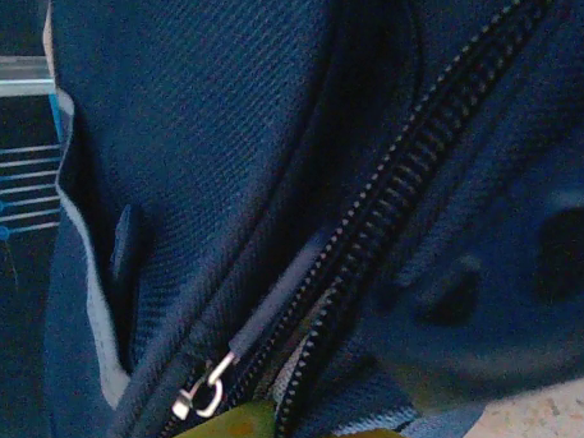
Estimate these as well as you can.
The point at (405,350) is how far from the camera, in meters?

around 0.077 m

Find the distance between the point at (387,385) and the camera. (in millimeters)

around 78 mm

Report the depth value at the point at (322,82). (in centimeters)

around 8.6 cm

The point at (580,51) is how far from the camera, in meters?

around 0.078 m

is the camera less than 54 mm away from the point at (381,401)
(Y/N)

N

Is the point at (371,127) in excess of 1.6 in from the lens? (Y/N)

Y

